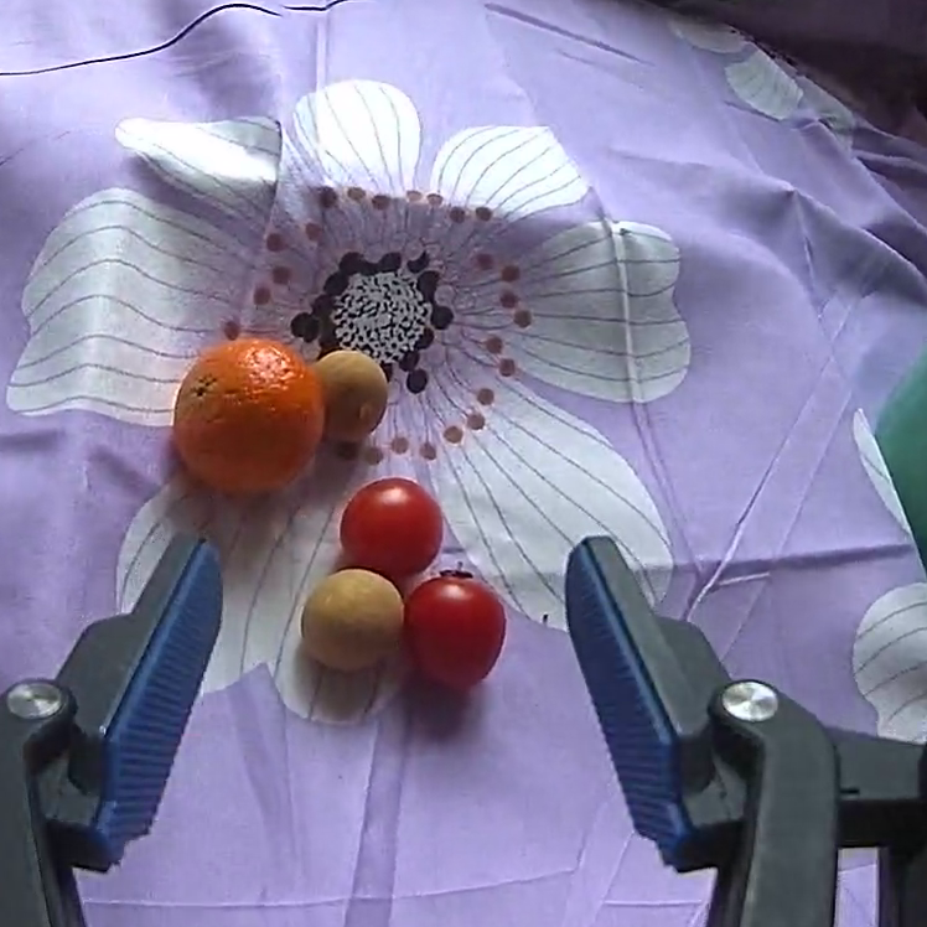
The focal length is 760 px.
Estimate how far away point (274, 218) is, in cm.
24.2
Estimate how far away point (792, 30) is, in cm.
55.9
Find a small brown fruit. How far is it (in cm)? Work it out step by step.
Location: (350, 622)
Endpoints: (301, 616), (401, 625)
Size in pixels = √((401 − 301)² + (625 − 616)²) = 100 px
Real size ≈ 2.5 cm
Depth = focal length × real size / size in pixels = 760 × 2.5 / 100 = 19.0 cm
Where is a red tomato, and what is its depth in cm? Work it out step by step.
Location: (391, 527)
Endpoints: (341, 530), (441, 530)
Size in pixels = 441 − 341 = 100 px
Real size ≈ 2.7 cm
Depth = focal length × real size / size in pixels = 760 × 2.7 / 100 = 20.5 cm
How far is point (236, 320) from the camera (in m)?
0.23
